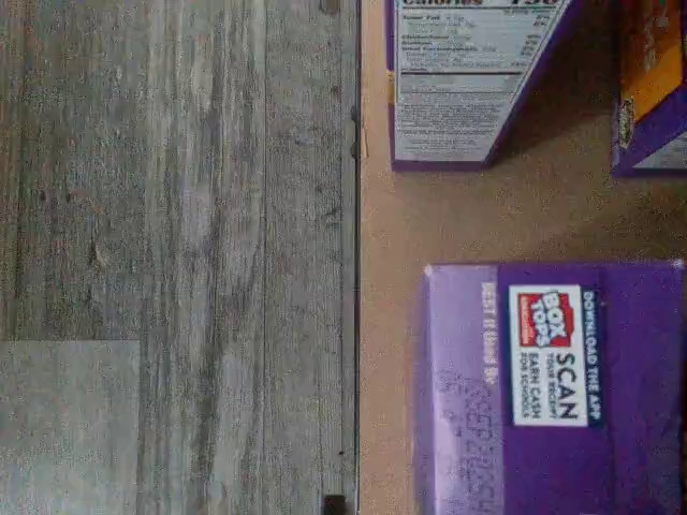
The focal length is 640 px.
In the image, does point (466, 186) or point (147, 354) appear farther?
point (147, 354)

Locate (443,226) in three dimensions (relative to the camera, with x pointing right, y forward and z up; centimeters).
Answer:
(4.6, 32.3, 2.1)

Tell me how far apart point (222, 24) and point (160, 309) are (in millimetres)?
184

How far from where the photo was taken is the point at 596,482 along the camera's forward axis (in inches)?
4.41

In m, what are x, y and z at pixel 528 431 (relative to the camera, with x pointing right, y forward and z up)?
(0.031, 0.114, -0.029)

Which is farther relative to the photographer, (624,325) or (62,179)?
(62,179)

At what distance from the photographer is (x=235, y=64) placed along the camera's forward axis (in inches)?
16.11

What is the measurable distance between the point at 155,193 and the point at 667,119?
28.9 cm

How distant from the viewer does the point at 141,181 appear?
1.333 ft

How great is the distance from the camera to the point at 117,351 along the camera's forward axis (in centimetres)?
39.8

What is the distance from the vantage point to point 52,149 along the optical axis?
411mm

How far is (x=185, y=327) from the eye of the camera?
39.7 cm

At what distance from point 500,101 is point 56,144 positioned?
1.002 feet

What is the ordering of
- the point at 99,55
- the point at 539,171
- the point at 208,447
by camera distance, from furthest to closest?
1. the point at 99,55
2. the point at 208,447
3. the point at 539,171

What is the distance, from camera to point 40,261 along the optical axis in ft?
1.331

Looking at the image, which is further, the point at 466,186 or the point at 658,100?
the point at 466,186

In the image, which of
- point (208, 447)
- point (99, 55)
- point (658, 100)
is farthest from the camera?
point (99, 55)

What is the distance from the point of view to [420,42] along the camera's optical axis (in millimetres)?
176

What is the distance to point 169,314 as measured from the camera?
398 mm

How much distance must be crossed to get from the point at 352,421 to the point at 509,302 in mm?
284

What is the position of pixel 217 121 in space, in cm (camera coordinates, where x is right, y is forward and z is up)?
(-8.5, 40.7, 9.2)

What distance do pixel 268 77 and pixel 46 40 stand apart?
147 mm

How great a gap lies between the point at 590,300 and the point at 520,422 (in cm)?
2.5
